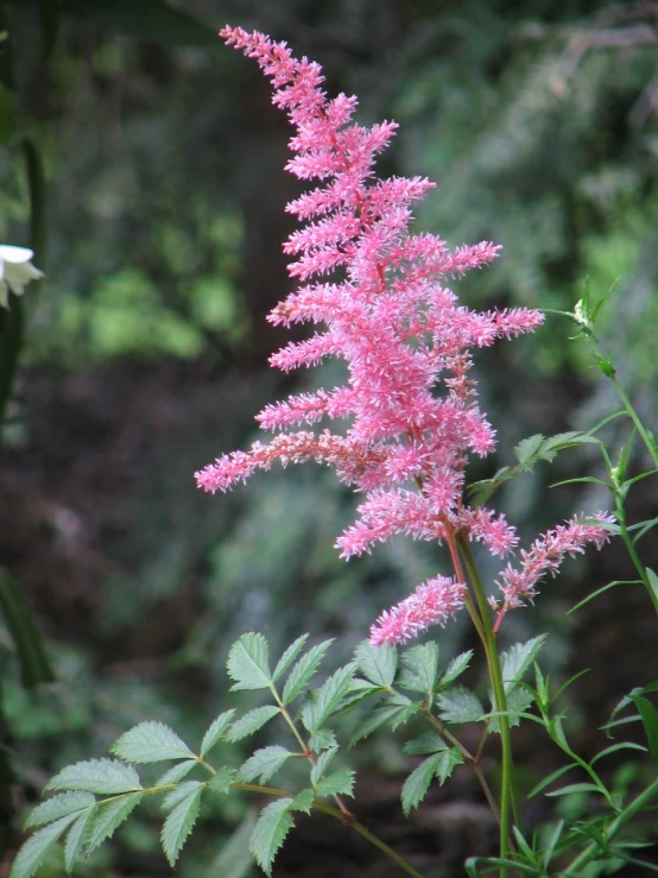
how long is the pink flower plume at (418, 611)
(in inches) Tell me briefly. 1.7 inches end to end.
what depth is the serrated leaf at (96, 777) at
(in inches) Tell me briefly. Roughly 25.5 inches.
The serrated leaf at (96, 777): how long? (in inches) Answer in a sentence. I'd say 1.5 inches.
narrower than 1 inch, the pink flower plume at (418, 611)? Yep
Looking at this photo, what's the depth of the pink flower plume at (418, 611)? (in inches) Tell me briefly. Depth: 23.4 inches.
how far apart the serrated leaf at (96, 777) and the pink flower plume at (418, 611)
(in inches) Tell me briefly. Close to 6.6 inches.
